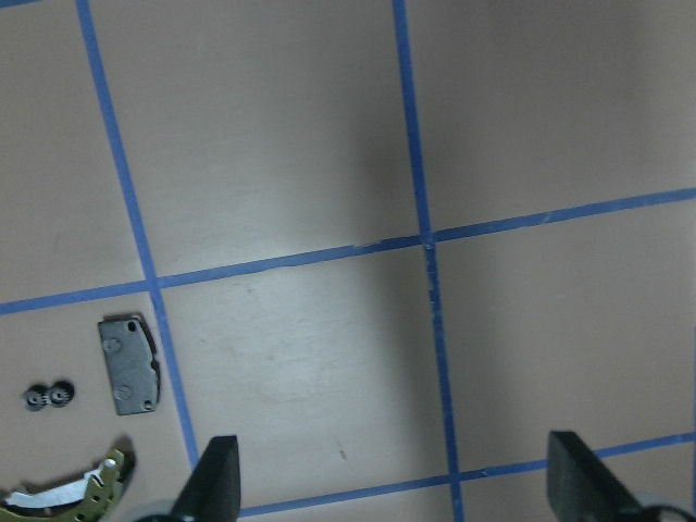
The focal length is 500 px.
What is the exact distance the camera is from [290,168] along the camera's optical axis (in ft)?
1.374

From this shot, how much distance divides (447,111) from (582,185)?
13.3 cm

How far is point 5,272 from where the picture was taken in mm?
429

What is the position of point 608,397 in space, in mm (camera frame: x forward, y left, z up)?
(476, -243, -127)

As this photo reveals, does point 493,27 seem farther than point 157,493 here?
No

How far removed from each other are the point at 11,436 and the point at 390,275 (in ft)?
1.246

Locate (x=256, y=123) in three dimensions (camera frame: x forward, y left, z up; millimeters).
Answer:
(410, 77, 113)

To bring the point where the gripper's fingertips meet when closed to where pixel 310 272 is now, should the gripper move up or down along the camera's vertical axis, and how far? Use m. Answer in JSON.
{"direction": "up", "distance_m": 0.049}

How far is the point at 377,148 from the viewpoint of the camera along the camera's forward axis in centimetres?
41.8

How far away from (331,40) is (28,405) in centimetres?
40.9

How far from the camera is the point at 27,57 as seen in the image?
1.287 feet

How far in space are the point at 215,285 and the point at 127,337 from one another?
0.289 feet

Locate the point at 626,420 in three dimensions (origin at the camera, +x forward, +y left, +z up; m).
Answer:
(0.482, -0.264, -0.151)

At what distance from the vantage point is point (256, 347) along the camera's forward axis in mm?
453

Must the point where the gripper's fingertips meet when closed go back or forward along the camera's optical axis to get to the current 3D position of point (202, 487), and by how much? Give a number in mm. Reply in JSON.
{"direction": "back", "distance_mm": 45}

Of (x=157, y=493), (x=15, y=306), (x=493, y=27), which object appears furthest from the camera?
(x=157, y=493)

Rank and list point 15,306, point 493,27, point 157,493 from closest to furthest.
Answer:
point 493,27 → point 15,306 → point 157,493

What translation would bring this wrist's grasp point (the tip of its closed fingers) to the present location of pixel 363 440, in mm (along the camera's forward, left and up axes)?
(317, 0, -111)

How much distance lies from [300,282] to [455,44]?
233 mm

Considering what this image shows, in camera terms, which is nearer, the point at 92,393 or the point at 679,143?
the point at 679,143

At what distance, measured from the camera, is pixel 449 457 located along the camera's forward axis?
0.484 m

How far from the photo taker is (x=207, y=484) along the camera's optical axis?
0.384 feet

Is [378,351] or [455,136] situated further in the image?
[378,351]

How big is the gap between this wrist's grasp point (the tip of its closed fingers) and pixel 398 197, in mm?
291

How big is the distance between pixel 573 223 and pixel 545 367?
0.135m

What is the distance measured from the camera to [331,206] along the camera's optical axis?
1.401 feet

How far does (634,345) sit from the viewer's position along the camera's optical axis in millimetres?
465
